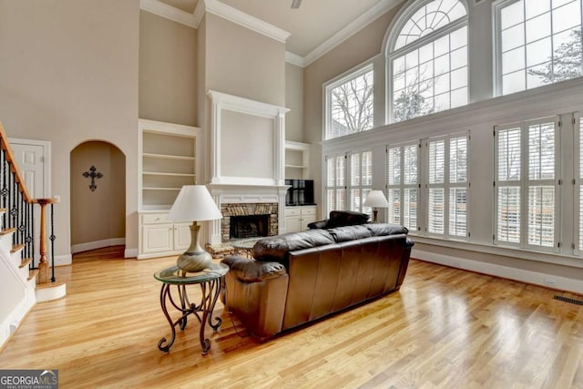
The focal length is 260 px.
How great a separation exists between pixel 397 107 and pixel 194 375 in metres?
5.76

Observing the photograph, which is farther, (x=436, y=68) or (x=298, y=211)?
(x=298, y=211)

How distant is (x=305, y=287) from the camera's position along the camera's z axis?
7.65ft

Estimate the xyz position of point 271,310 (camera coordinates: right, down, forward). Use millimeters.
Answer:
(-162, 955, 2145)

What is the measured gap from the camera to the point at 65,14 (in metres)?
4.56

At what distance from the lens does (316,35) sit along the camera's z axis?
697cm

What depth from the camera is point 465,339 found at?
7.45ft

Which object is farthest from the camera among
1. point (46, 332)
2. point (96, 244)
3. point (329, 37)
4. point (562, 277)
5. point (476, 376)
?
point (329, 37)

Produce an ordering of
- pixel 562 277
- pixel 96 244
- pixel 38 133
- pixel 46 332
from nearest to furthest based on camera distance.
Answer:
pixel 46 332 < pixel 562 277 < pixel 38 133 < pixel 96 244

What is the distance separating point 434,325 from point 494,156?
9.99 feet

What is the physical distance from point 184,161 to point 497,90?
243 inches

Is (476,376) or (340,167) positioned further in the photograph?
(340,167)

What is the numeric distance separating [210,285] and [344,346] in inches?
48.2

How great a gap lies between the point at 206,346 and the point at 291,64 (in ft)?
26.3

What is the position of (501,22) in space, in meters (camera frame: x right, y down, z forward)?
(3.35, -2.74, 4.14)

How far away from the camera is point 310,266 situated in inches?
91.0

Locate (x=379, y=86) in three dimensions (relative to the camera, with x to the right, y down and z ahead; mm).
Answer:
(2001, -2468, 5914)

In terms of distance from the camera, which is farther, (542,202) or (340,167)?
(340,167)

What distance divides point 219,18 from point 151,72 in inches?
75.4

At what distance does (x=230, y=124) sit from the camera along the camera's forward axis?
5.84 meters

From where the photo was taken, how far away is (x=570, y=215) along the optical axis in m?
3.38

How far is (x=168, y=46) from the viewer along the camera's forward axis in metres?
5.87

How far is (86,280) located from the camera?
378cm
